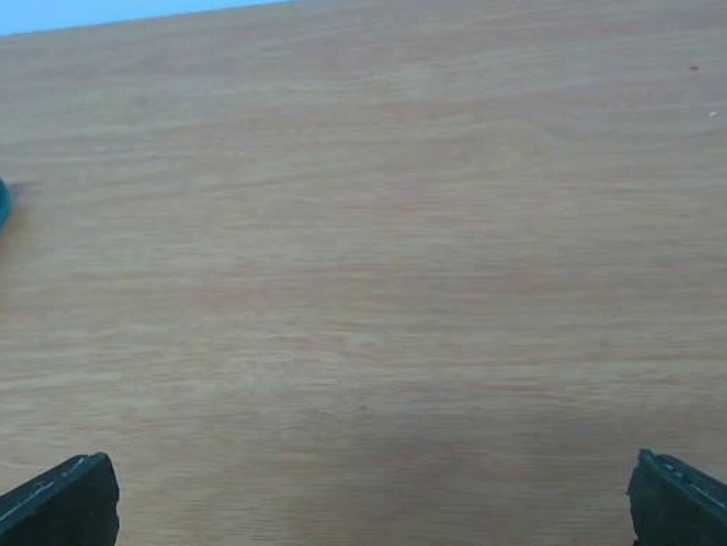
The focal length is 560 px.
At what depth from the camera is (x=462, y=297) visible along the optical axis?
201 mm

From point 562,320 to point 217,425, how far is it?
12.0 centimetres

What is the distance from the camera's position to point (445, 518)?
15.0 centimetres

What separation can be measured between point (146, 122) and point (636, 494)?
0.997 feet

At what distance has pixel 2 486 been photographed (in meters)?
0.17

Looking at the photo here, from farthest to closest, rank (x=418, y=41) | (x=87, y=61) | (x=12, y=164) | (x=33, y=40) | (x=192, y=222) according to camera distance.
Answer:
(x=33, y=40) > (x=87, y=61) > (x=418, y=41) > (x=12, y=164) > (x=192, y=222)

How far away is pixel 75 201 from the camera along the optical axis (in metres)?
0.27

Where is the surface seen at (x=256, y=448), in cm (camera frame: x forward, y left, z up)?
(17.2, 3.3, -5.4)

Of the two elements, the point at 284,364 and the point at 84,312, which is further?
the point at 84,312

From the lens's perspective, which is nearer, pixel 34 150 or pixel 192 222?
pixel 192 222

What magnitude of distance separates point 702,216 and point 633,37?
0.15 metres

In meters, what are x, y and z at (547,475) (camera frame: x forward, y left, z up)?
(0.154, -0.052, -0.057)

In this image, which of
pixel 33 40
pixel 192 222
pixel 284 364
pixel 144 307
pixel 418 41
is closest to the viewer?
pixel 284 364

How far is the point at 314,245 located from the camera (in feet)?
0.76

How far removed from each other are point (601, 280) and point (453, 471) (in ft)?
0.29

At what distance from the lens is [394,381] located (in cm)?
18.1

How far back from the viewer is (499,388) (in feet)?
0.57

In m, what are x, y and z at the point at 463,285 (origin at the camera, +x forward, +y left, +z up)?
(0.205, -0.037, -0.005)

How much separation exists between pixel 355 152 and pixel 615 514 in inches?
7.37

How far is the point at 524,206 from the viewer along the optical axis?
229mm

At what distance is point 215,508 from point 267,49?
288 millimetres

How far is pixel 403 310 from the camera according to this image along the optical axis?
0.658ft

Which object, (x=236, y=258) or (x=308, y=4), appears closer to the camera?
(x=236, y=258)
